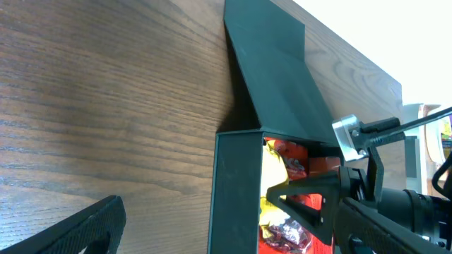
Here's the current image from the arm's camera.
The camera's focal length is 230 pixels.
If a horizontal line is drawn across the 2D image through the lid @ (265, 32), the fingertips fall below it.
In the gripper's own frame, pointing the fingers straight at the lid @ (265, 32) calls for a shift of 2.5 inches to the right and 1.9 inches up.
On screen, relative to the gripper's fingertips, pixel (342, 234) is lower.
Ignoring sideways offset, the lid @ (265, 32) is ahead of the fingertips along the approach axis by 13.5 inches.
